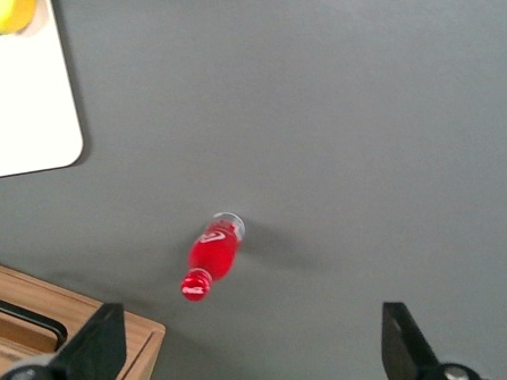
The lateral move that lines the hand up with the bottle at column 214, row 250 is sixty-five millimetres left.
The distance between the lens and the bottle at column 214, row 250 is five hundred twenty-two millimetres.
